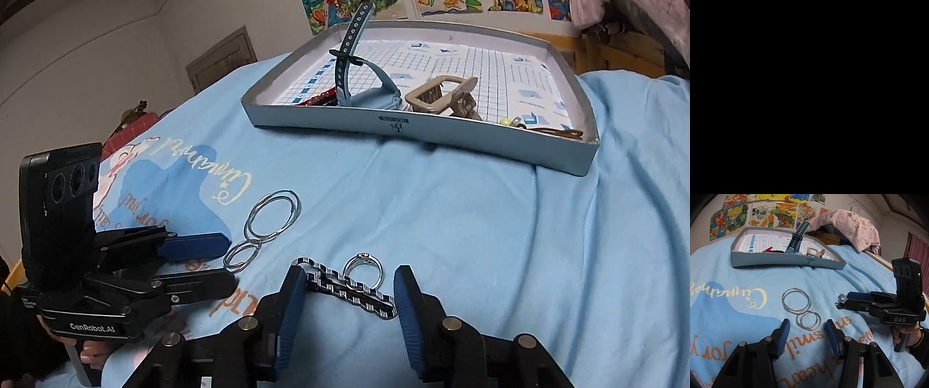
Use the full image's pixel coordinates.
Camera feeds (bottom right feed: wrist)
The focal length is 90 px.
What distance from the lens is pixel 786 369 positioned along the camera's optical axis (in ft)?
0.223

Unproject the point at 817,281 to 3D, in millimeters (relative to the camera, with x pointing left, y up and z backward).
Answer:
(-20, 34, -196)

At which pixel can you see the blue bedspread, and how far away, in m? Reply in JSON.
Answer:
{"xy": [734, 277], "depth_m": 0.127}

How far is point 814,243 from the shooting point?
1.353 ft

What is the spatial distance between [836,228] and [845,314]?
0.691m

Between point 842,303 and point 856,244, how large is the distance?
19.70 inches

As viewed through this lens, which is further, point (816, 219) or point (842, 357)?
point (816, 219)

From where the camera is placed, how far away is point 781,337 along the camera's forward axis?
0.078m

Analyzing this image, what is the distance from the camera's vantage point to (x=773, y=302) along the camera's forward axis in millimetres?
128

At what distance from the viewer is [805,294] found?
0.521 feet

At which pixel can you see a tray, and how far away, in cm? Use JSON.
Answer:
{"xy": [787, 259], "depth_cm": 18.5}

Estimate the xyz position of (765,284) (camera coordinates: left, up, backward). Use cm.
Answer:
(7.2, 2.2, -14.5)

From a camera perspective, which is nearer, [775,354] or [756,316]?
[775,354]

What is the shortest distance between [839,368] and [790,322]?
0.279 ft

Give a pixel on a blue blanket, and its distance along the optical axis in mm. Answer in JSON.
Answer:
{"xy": [839, 283], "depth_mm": 212}

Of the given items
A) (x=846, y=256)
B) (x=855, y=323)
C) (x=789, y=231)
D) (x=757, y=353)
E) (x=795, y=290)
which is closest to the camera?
(x=757, y=353)

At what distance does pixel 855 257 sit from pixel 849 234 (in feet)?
0.810

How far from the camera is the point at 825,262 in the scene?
24.4 cm

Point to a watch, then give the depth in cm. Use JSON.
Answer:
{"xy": [796, 238], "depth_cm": 16.8}

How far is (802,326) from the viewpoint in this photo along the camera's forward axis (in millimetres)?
112

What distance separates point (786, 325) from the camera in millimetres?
97

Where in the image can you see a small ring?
(841, 298)
